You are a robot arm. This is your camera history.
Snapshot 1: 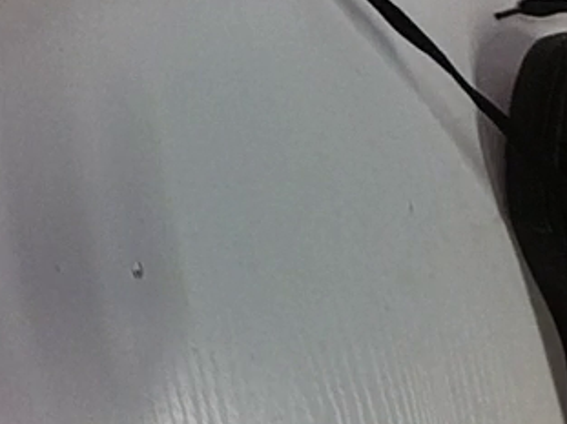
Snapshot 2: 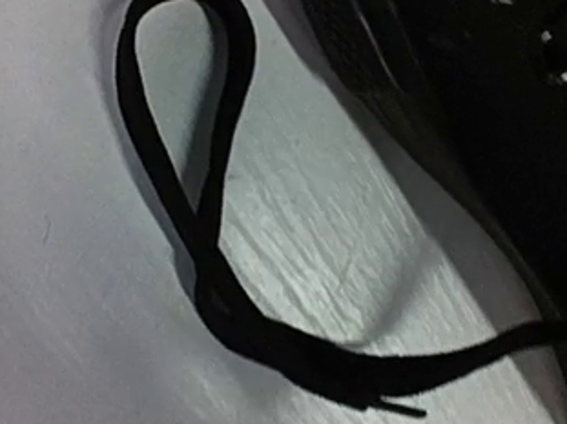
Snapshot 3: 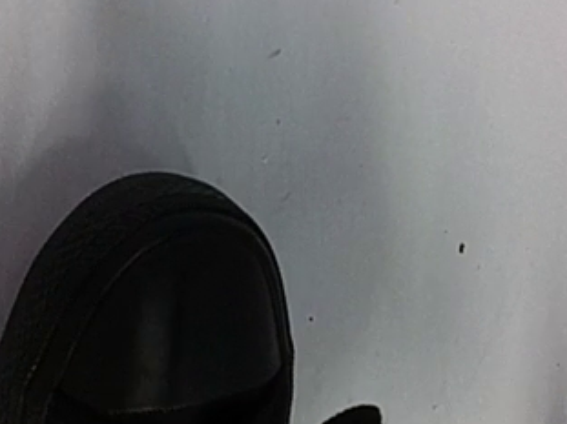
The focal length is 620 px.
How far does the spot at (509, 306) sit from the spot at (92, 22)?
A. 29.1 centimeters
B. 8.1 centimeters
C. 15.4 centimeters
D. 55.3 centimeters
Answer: A
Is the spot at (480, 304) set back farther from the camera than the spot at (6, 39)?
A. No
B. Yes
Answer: B
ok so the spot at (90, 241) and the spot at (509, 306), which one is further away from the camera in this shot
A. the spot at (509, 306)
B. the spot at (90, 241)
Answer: A
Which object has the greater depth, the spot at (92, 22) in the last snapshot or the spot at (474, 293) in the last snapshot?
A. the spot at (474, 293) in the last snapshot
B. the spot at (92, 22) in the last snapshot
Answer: A
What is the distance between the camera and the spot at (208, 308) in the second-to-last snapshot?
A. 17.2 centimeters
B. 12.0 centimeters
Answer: B
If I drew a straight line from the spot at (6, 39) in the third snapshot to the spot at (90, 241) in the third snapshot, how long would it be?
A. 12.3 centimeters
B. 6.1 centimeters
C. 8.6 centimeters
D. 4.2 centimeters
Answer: B
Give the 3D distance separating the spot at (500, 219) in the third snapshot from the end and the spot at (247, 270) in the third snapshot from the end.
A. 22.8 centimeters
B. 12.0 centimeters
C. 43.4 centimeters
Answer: B
